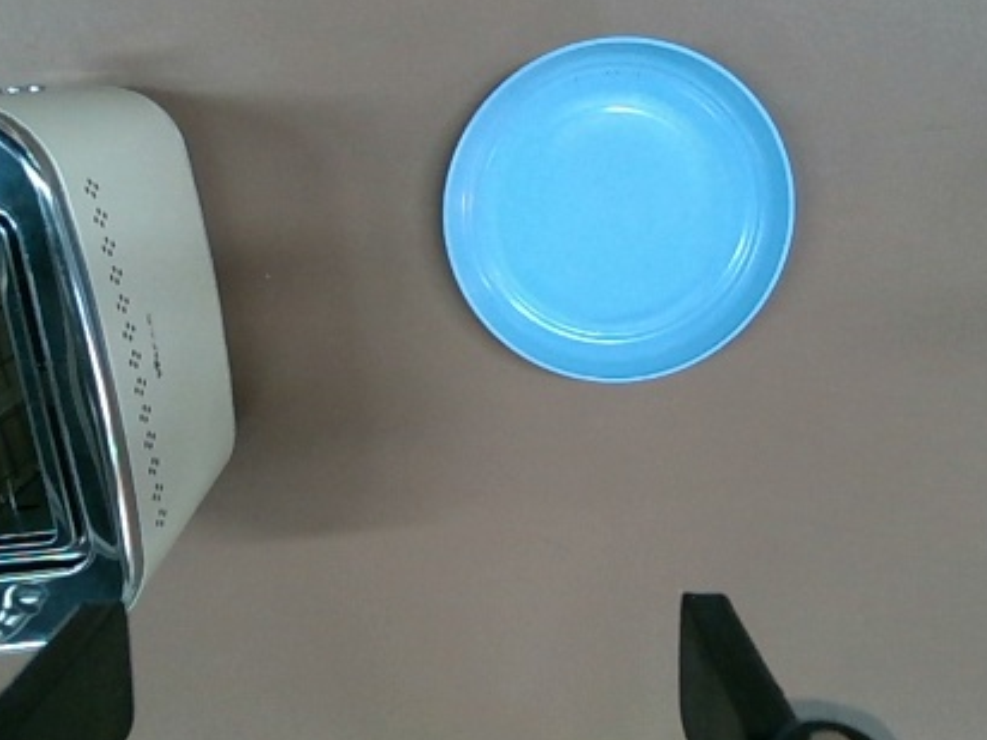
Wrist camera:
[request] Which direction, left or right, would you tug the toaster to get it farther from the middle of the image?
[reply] left
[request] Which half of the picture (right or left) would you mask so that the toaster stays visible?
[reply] right
